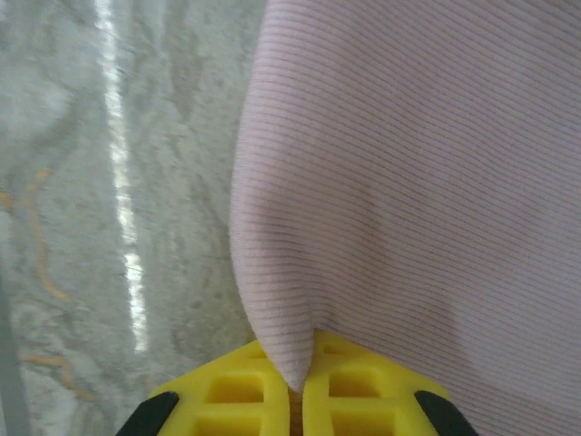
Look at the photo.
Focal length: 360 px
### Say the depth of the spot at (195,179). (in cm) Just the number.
9.3

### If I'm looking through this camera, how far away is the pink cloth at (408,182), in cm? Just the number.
9.5

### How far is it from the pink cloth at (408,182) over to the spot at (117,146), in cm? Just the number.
7.7

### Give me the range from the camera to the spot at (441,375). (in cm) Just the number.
10.3

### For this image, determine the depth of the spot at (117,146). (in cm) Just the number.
9.1

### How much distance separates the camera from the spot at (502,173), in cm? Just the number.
9.8

